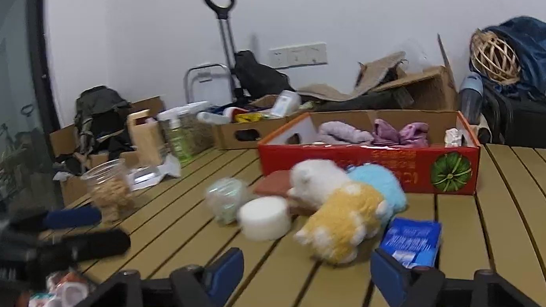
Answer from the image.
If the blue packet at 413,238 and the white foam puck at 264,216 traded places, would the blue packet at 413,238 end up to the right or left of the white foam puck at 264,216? left
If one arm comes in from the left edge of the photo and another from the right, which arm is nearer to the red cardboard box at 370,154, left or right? right
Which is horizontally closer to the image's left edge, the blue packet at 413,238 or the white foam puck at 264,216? the white foam puck
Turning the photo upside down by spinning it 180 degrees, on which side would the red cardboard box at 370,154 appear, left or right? left
